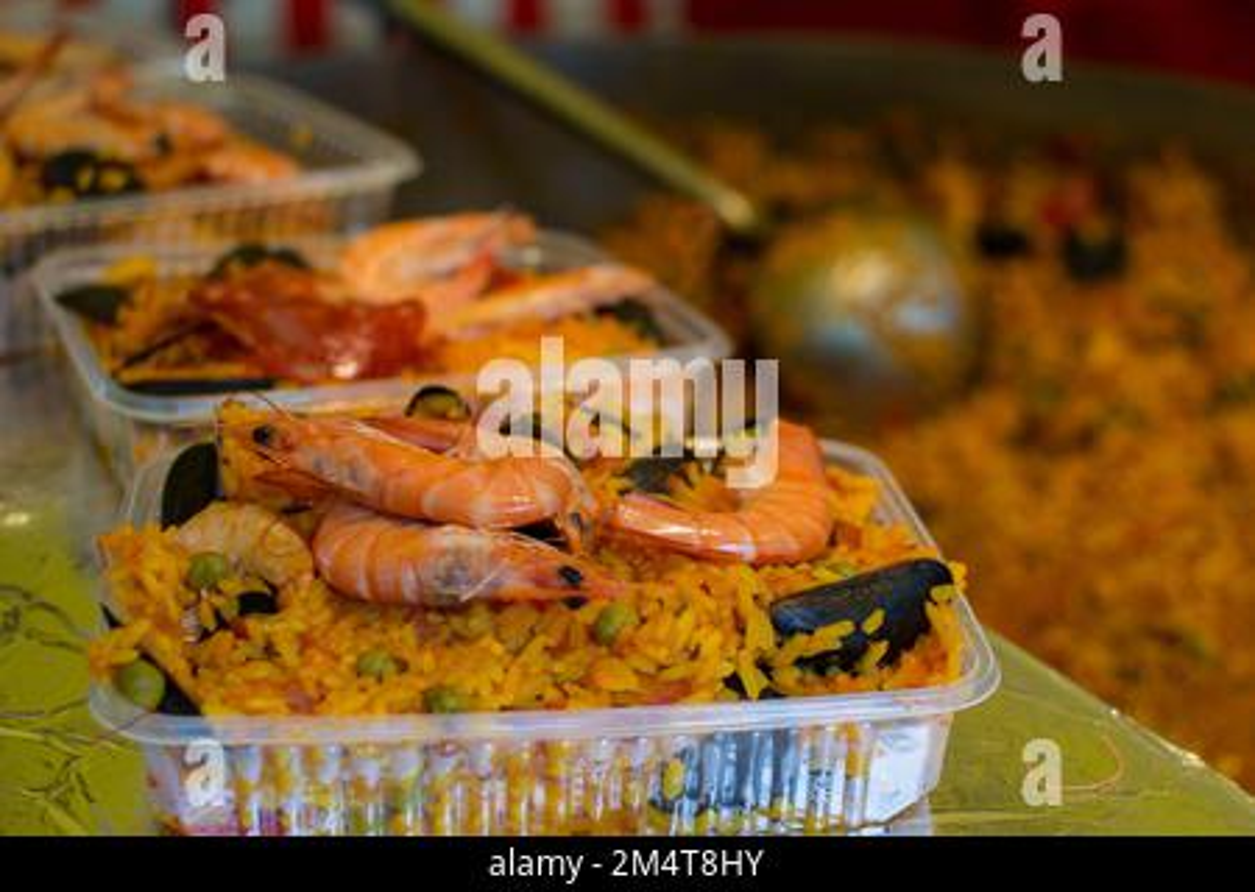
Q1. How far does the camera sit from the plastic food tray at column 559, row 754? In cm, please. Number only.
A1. 45.9

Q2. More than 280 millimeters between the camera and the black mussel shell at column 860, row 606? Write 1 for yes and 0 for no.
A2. 1

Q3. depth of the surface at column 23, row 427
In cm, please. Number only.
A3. 64.0

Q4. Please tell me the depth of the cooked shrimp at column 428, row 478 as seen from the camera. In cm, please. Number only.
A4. 48.4

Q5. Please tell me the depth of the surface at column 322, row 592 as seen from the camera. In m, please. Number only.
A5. 0.487

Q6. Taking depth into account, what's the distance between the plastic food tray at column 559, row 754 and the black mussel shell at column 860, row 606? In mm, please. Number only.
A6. 71

